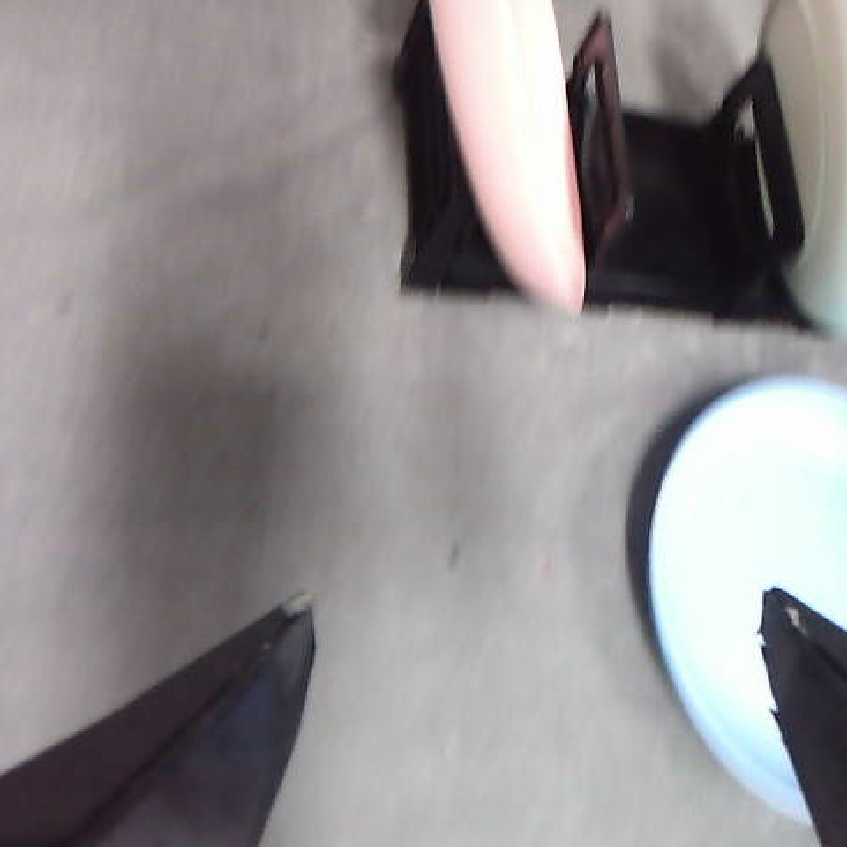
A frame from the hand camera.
Estimate the vertical offset, in the tool frame, from the end-effector axis to the black rack @ (x=692, y=219). (in cm) Answer: Up 2 cm.
If the gripper were to line up with the black rack @ (x=692, y=219), would it shift left or right? Answer: Right.
How far ahead, along the approach direction, is the black rack @ (x=692, y=219) from the gripper fingers? (in cm) Answer: 34 cm.
